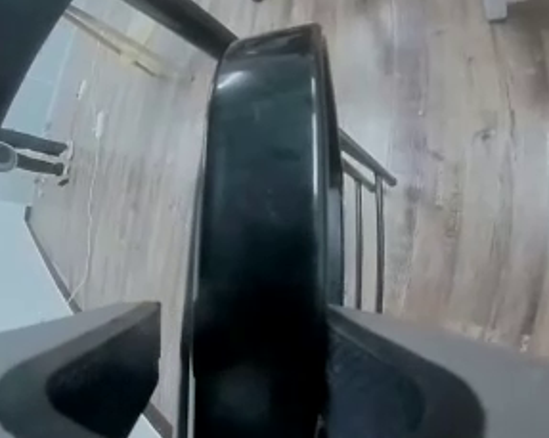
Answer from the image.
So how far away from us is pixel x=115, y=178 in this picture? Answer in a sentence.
It's 1.71 m away.
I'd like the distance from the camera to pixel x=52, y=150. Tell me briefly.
Depth: 2.14 m.
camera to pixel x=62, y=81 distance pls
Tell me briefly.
Looks like 3.50 m.
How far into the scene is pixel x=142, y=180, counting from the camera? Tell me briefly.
1.49 m, roughly.
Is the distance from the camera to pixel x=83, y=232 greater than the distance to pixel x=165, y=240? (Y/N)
Y
